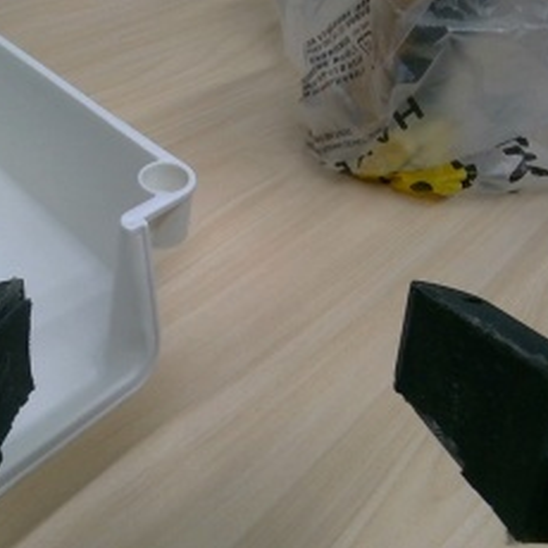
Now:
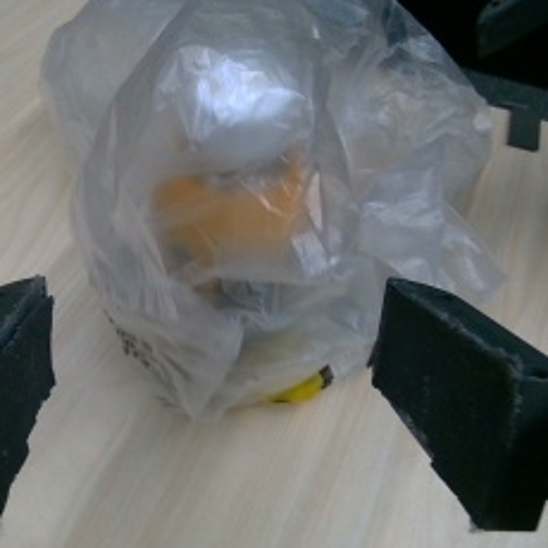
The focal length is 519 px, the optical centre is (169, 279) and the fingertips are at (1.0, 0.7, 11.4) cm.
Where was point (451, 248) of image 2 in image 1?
out of view
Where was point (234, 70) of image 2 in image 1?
out of view
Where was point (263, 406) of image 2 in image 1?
[402, 189]
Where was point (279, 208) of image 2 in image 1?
out of view
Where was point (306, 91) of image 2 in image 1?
out of view
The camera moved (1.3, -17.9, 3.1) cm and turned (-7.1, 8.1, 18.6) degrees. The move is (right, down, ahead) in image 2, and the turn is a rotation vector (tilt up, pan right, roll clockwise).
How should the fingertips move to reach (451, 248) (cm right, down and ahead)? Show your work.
Match in image 1: out of view, so can't triangulate
Depth by eye ≈ 25.5 cm
Right of the camera = (x - centre x) × depth / focal length = (451 - 169) × 25.5 / 519 = 13.9 cm
Down from the camera = (y - centre y) × depth / focal length = (248 - 279) × 25.5 / 519 = -1.5 cm
Offset = (right, down, depth) - fingertips = (13.9, -1.5, 25.5) - (1.0, 0.7, 11.4) = (12.9, -2.2, 14.1) cm
Between the fingers? no
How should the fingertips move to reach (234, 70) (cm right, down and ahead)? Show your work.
Match in image 1: out of view, so can't triangulate
Depth by eye ≈ 15.2 cm
Right of the camera = (x - centre x) × depth / focal length = (234 - 169) × 15.2 / 519 = 1.9 cm
Down from the camera = (y - centre y) × depth / focal length = (70 - 279) × 15.2 / 519 = -6.1 cm
Offset = (right, down, depth) - fingertips = (1.9, -6.1, 15.2) - (1.0, 0.7, 11.4) = (0.9, -6.8, 3.8) cm
Between the fingers? no
